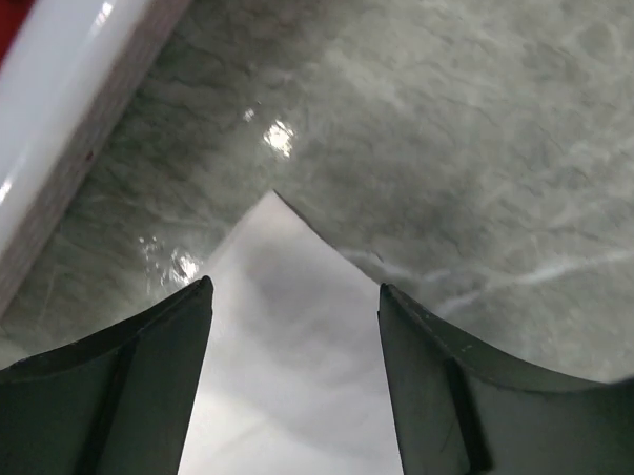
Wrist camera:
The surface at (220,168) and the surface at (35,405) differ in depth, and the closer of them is the surface at (35,405).
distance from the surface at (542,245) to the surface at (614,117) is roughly 6 centimeters
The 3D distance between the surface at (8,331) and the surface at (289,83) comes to 17 centimeters.
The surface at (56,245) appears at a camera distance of 18 centimeters.
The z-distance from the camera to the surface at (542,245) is 18 centimeters.
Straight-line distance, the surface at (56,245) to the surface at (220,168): 8 centimeters.
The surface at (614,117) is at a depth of 17 centimeters.
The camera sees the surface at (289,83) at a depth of 16 centimeters.
